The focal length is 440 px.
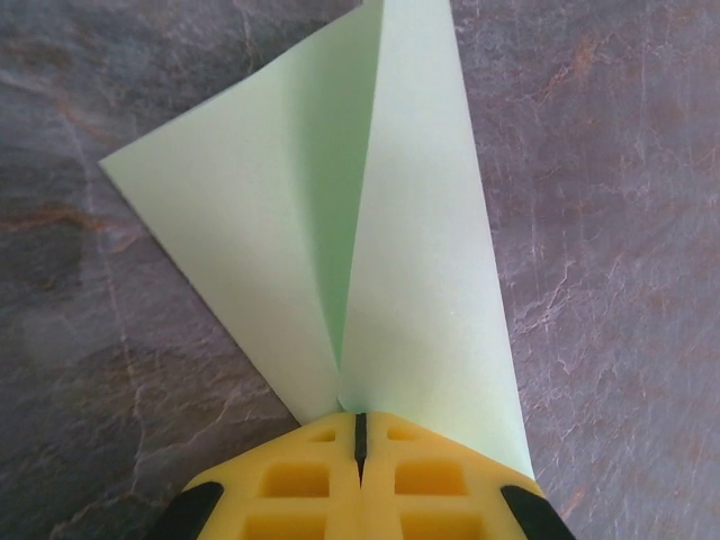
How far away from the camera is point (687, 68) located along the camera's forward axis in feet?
0.771

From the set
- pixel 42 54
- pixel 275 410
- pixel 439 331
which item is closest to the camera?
pixel 42 54

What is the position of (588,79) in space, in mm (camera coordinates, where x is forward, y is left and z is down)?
(159, -85, -70)

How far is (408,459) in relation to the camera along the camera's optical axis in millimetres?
71

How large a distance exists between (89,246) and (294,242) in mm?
33

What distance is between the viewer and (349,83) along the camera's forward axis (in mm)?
89

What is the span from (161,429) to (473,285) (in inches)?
3.23

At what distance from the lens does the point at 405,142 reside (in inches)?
3.91

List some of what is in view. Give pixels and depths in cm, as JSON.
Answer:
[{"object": "paper plane", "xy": [405, 249], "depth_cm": 10.1}]

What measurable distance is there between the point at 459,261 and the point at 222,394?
0.219ft

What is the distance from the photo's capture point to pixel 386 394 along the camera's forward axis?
9.9cm

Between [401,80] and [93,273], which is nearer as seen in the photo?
[93,273]

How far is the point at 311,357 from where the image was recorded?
87 millimetres

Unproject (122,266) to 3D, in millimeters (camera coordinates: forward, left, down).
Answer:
(65, 34, -1)

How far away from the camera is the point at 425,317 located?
106 millimetres

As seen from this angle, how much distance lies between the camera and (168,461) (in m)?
0.071

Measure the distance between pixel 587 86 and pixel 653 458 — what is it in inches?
8.25

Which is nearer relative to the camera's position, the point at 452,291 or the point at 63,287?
the point at 63,287
